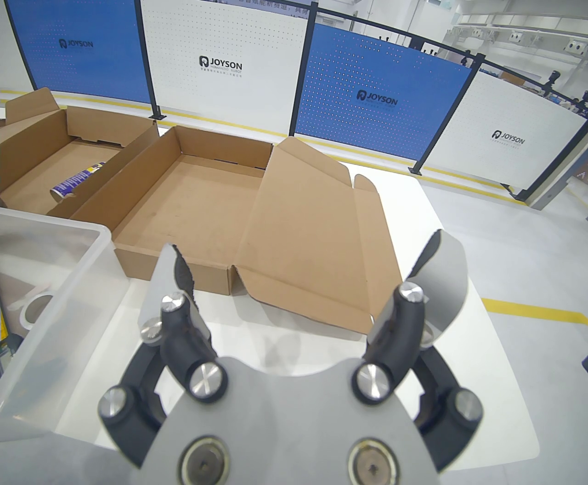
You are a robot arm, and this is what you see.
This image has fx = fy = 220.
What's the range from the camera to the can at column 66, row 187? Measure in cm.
31.1 centimeters
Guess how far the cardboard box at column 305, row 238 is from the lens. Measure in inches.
13.2 inches
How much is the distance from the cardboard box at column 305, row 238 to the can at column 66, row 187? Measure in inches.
14.6 inches
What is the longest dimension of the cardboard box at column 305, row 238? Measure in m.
0.480 meters
